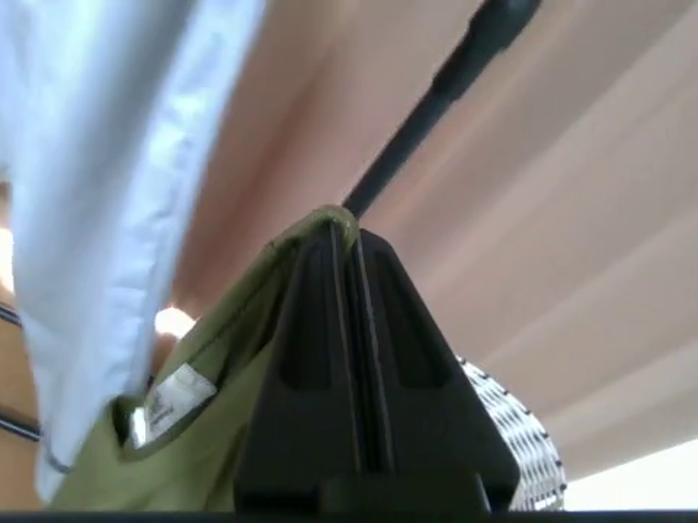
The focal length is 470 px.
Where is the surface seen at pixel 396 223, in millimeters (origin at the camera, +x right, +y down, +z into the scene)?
(62, -51, 632)

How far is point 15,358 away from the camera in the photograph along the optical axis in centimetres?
72.2

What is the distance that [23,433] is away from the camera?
680 mm

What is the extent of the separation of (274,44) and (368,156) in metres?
0.179

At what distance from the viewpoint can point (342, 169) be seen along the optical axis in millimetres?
637

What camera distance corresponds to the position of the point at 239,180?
2.219 feet

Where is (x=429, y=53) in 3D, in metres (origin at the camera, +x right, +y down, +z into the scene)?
(0.088, -0.228, 0.522)

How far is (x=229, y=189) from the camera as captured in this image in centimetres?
68.9

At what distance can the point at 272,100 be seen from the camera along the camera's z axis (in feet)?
1.928

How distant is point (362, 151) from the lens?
0.616 metres

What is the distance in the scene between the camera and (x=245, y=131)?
0.622 meters

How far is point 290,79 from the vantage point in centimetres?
56.5

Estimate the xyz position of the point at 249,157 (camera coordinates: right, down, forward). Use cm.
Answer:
(-13.8, -14.4, 64.7)
